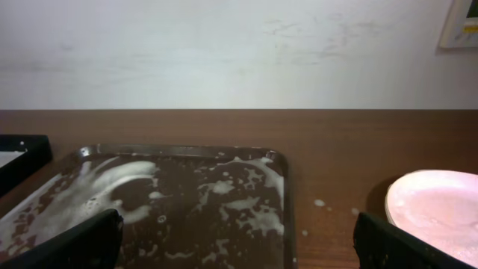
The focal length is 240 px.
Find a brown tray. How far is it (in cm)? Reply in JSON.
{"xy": [195, 196], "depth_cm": 35.2}
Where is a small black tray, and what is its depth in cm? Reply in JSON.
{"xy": [25, 167], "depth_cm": 41.5}
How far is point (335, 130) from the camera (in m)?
0.507
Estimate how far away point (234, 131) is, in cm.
52.8
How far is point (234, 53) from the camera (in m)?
0.569
